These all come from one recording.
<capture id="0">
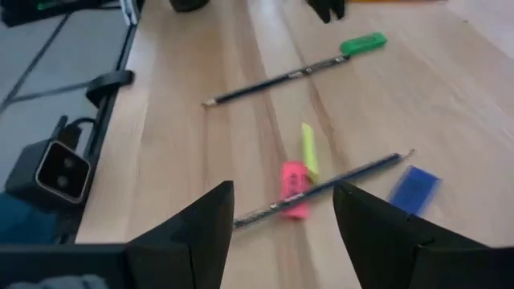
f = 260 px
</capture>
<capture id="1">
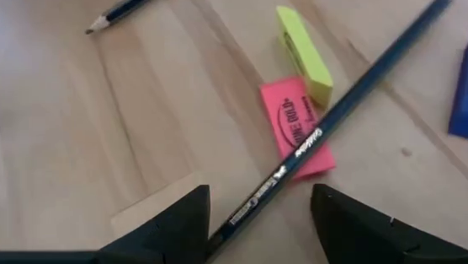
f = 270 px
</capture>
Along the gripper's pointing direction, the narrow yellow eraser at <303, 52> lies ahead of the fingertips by 0.031 metres.
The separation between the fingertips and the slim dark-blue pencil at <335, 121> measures 0.045 metres.
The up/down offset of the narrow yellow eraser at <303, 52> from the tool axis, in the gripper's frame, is 0.053 metres up.
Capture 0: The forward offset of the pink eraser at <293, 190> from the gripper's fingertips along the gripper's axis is 0.083 metres.
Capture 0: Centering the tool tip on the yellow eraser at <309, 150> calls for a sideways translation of 0.030 metres right.
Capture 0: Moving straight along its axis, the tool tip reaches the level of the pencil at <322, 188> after 0.084 metres.
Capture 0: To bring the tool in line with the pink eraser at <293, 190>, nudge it right.
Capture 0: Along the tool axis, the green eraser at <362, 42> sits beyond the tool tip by 0.224 metres.
